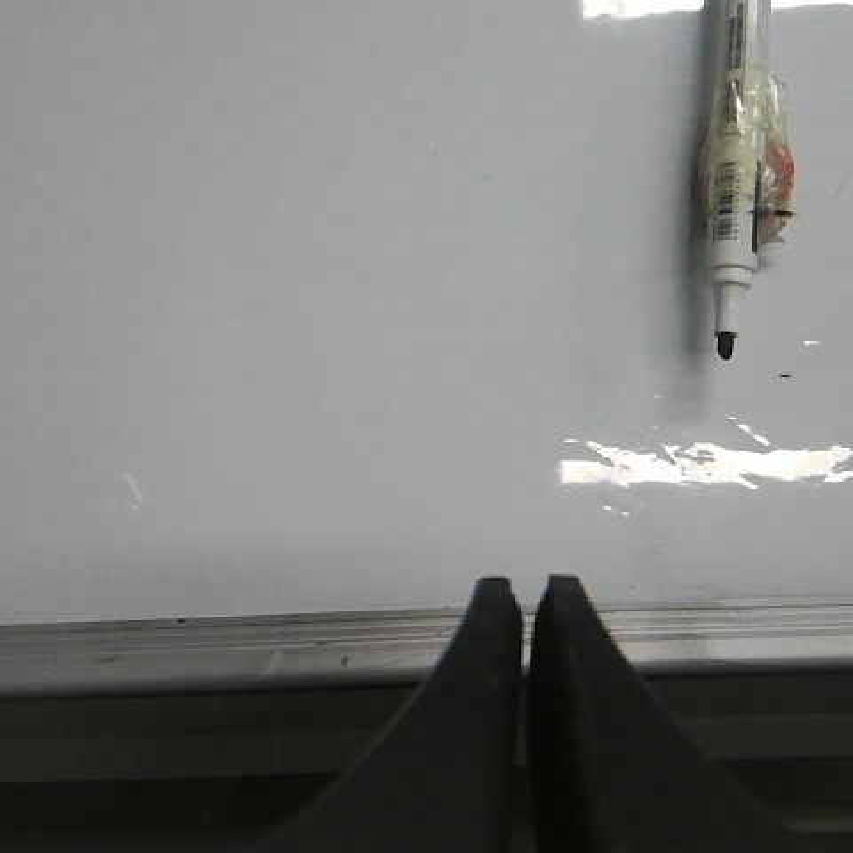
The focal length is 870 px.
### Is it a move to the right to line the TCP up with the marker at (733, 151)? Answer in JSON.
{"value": true}

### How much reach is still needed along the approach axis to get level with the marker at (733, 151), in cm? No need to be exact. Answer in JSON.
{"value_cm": 16}

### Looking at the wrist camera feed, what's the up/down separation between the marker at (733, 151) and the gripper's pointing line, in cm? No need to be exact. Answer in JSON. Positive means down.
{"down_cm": -5}

